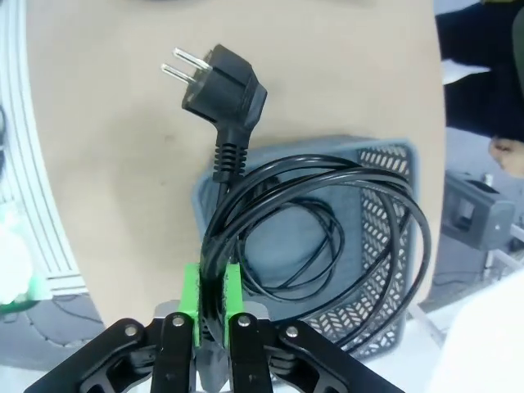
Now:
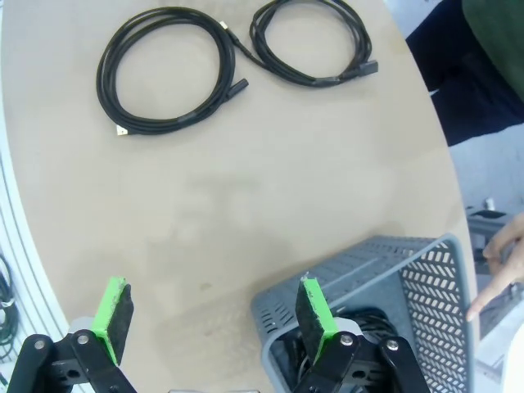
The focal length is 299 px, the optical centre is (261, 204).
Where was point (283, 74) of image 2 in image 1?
out of view
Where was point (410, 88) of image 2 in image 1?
[418, 14]
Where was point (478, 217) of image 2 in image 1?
[472, 186]
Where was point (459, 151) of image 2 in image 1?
hidden
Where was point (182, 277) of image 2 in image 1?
[150, 124]
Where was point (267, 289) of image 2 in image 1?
hidden
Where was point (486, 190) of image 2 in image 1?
[489, 165]
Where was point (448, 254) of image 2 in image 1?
[404, 162]
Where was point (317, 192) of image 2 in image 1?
[295, 75]
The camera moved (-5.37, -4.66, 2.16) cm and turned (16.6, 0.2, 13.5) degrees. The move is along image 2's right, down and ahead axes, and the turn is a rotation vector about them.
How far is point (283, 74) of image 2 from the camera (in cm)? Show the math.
In image 1: out of view, so can't triangulate
Estimated depth ~ 33.9 cm
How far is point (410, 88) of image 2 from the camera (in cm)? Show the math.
In image 1: (418, 14)
Lens distortion: too large to triangulate
Estimated depth ~ 39.1 cm
